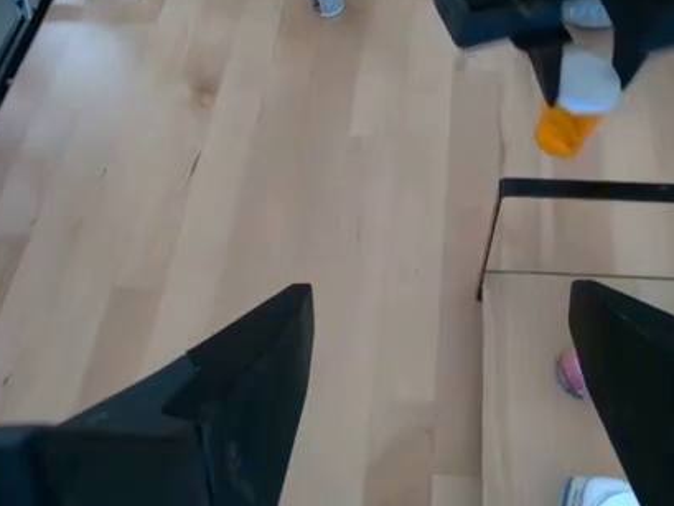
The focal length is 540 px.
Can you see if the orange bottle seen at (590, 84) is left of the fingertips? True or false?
false
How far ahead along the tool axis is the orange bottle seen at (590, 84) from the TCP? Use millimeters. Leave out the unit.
259
